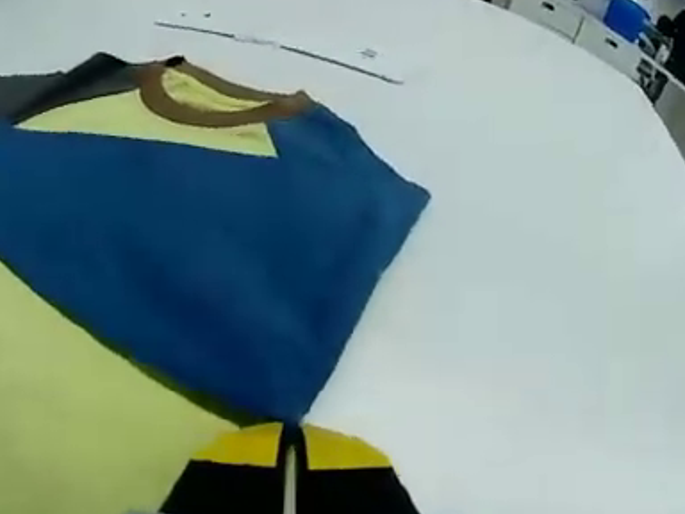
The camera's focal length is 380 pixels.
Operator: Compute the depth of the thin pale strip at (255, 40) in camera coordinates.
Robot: 0.324 meters
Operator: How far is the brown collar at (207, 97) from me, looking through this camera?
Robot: 0.240 meters
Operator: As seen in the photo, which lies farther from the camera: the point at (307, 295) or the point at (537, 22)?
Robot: the point at (537, 22)
